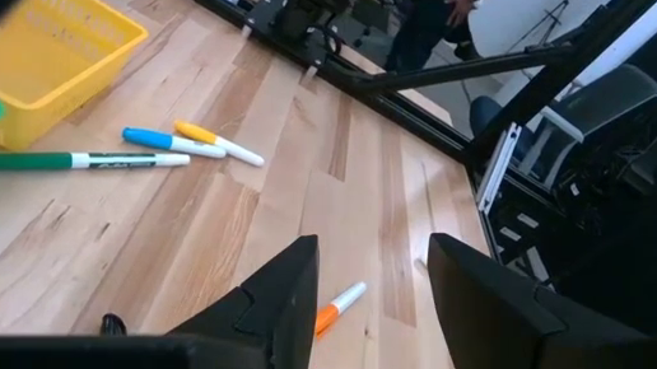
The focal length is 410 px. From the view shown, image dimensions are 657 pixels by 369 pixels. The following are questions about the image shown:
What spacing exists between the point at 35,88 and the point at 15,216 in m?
0.125

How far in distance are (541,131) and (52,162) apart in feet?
6.550

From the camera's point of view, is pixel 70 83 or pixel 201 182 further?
pixel 201 182

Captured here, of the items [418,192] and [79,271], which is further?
[418,192]

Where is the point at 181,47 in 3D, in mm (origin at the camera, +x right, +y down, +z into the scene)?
(-170, -158, 479)

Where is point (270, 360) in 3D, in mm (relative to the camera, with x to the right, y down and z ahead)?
(-8, 25, 59)

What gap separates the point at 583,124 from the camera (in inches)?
74.13

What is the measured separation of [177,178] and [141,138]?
1.74 inches

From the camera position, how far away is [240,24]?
58.6cm

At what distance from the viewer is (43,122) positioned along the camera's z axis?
0.292 m

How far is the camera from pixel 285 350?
2.71 inches

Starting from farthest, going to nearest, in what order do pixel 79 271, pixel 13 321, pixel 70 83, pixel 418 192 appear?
pixel 418 192 → pixel 70 83 → pixel 79 271 → pixel 13 321

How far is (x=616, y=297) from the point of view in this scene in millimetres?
1908

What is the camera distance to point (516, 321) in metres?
0.065

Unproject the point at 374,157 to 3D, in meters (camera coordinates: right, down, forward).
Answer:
(0.062, -0.037, 0.551)

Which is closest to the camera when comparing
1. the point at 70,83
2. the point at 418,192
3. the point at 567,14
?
the point at 70,83

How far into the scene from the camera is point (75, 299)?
0.794ft

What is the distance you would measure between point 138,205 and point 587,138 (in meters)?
1.997

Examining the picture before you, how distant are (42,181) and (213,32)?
1.083 feet

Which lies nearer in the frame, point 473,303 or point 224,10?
point 473,303

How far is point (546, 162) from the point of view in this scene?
72.89 inches

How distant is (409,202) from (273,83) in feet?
0.764

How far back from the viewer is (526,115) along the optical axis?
0.623 meters
